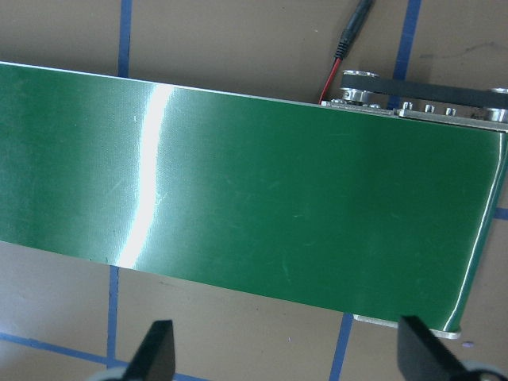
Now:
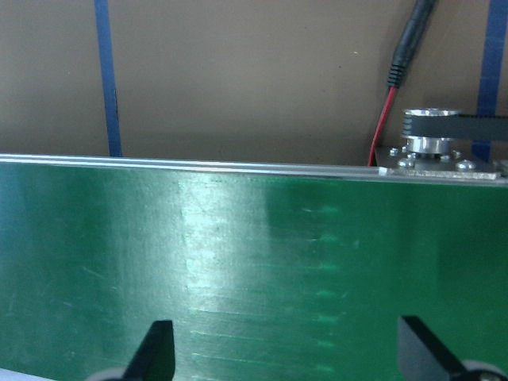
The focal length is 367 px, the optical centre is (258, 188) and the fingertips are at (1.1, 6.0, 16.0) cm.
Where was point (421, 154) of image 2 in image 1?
[351, 102]
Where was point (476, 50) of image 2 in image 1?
[395, 41]
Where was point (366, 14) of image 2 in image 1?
[326, 5]
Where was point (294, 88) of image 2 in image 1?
[270, 51]
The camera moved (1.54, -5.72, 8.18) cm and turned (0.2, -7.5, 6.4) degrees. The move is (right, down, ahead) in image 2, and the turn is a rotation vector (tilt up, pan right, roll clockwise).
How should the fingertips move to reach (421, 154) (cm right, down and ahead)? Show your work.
Match in image 1: (351, 102)
Lens distortion: small
Corrected for the turn = (351, 102) rotated by (-0.2, 7.5, -6.4) degrees = (393, 87)
Parallax in y = 87 - 154 = -67 px
Pixels from centre = 87 - 188 = -101 px
Depth = (focal length * move down - pixels from centre * move ahead) / parallax = (367 * (-5.72) - (-101) * 8.18) / (-67) = (-2099.24 - (-826.18)) / (-67) = -1273.06 / (-67) = 19.0 cm
Right of the camera = (x - centre x) * depth / focal length = (421 - 258) * 19.0 / 367 = 8.4 cm
Down from the camera = (y - centre y) * depth / focal length = (154 - 188) * 19.0 / 367 = -1.8 cm
Offset = (right, down, depth) - fingertips = (8.4, -1.8, 19.0) - (1.1, 6.0, 16.0) = (7.3, -7.8, 3.0) cm
Between the fingers? no
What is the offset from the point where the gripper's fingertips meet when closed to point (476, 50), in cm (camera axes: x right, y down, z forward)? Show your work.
Match in image 1: (395, 41)
Lens distortion: small
Corrected for the turn = (395, 41) rotated by (-0.2, 7.5, -6.4) degrees = (434, 16)
Parallax in x = 434 - 476 = -42 px
Pixels from centre = 434 - 258 = 176 px
Depth = (focal length * move right - pixels from centre * move ahead) / parallax = (367 * 1.54 - 176 * 8.18) / (-42) = (565.18 - 1439.68) / (-42) = -874.5 / (-42) = 20.8 cm
Right of the camera = (x - centre x) * depth / focal length = (476 - 258) * 20.8 / 367 = 12.4 cm
Down from the camera = (y - centre y) * depth / focal length = (50 - 188) * 20.8 / 367 = -7.8 cm
Offset = (right, down, depth) - fingertips = (12.4, -7.8, 20.8) - (1.1, 6.0, 16.0) = (11.3, -13.8, 4.8) cm
Between the fingers? no
